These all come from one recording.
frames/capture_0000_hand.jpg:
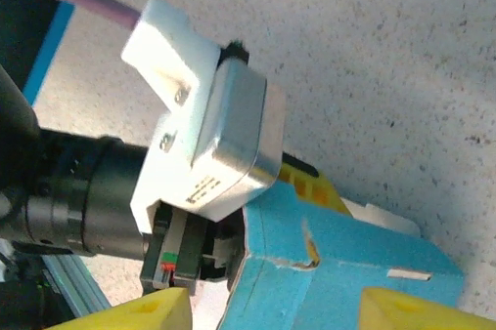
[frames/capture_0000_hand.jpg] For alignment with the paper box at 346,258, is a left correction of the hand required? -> nope
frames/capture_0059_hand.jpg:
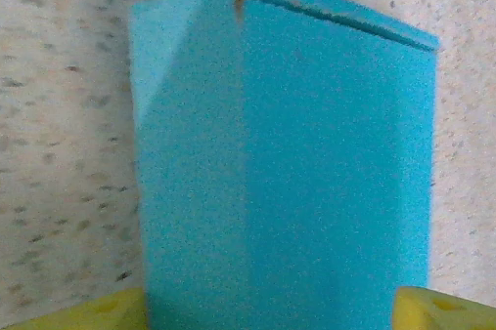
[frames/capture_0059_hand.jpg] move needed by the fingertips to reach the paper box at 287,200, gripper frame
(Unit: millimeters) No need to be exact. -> That's 3 millimetres to the right, 27 millimetres up and 6 millimetres forward.
